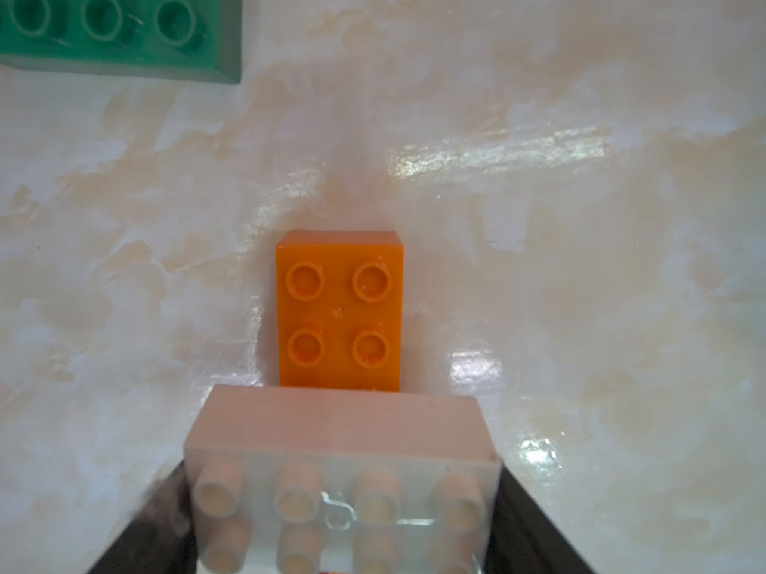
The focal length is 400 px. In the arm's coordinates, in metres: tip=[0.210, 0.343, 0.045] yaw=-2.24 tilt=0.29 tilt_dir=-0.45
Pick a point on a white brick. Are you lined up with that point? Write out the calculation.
White brick: at (342, 434)
Spot straight below the gripper: (333, 485)
Error right in the image: about 0.003 m
Error up in the image: about 0.022 m
Image right, in the arm's axes = (cos(yaw), sin(yaw)) = (cos(-2.24), sin(-2.24)) = (-0.620, -0.784)
Image up, in the arm's axes = (-sin(yaw), cos(yaw)) = (0.784, -0.620)
Move = error right * image right + error up * image up = 0.003 * (-0.620, -0.784) + 0.022 * (0.784, -0.620) = (0.015, -0.016) m
New position = tip + move = (0.210, 0.343) + (0.015, -0.016) = (0.225, 0.327) m
Distance to move = sqrt(0.015^2 + (-0.016)^2) = 0.022 m
Lined up (within 0.02 m)? 0.022 >= 0.02, so no
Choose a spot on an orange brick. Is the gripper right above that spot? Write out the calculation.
Orange brick: at (339, 310)
Spot straight below the gripper: (333, 485)
Error right in the image: about 0.001 m
Error up in the image: about 0.038 m
Image right, in the arm's axes = (cos(yaw), sin(yaw)) = (cos(-2.24), sin(-2.24)) = (-0.620, -0.784)
Image up, in the arm's axes = (-sin(yaw), cos(yaw)) = (0.784, -0.620)
Move = error right * image right + error up * image up = 0.001 * (-0.620, -0.784) + 0.038 * (0.784, -0.620) = (0.029, -0.024) m
New position = tip + move = (0.210, 0.343) + (0.029, -0.024) = (0.239, 0.319) m
Distance to move = sqrt(0.029^2 + (-0.024)^2) = 0.038 m
Lined up (within 0.02 m)? 0.038 >= 0.02, so no
